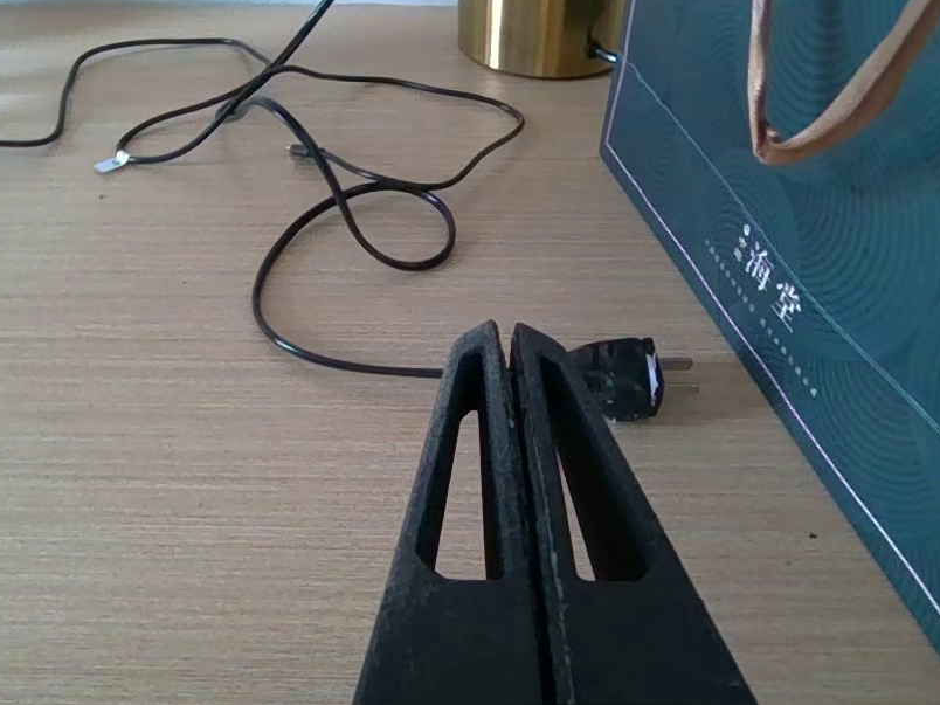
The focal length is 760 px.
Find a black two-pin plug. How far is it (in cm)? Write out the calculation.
Location: (628, 379)
Edges: (612, 339), (630, 421)
Size in pixels = √((630 − 612)² + (421 − 339)²) = 84 px
Real size ≈ 3.2 cm
Distance = focal length × real size ÷ size in pixels = 760 × 3.2 ÷ 84 = 29.0 cm
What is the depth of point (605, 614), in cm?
7.8
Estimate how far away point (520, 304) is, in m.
0.339
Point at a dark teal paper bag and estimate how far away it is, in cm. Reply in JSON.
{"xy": [920, 302], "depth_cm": 21.3}
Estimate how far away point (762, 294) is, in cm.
28.5
